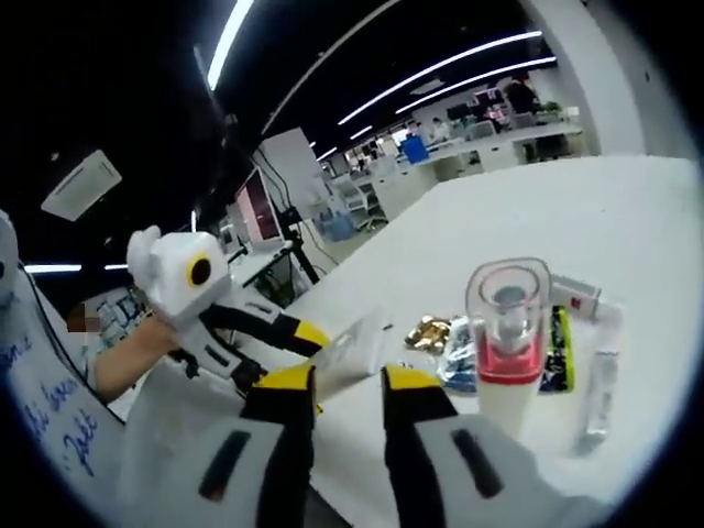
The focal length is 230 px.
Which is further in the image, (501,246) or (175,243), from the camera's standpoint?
(501,246)

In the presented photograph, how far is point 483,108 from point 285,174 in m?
4.36

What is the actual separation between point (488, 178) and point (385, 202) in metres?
2.34

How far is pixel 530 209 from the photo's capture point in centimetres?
41.9

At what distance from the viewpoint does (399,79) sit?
3.77 meters

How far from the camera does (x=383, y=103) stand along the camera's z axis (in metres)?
4.97

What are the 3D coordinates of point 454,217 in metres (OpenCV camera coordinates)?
(0.297, -0.128, 0.602)

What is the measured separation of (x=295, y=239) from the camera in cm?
78.8

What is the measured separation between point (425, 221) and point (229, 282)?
616 mm

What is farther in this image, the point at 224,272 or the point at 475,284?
the point at 224,272

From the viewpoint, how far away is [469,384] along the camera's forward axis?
7.54 inches

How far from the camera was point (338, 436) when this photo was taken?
0.21m

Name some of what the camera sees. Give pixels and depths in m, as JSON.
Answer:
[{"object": "bottle", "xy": [508, 330], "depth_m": 0.076}]

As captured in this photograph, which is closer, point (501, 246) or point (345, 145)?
point (501, 246)

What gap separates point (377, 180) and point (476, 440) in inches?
122.97

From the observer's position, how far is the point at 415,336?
302 mm

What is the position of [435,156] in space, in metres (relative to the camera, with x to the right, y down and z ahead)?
(1.023, -1.277, 2.452)

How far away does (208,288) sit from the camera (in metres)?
0.17
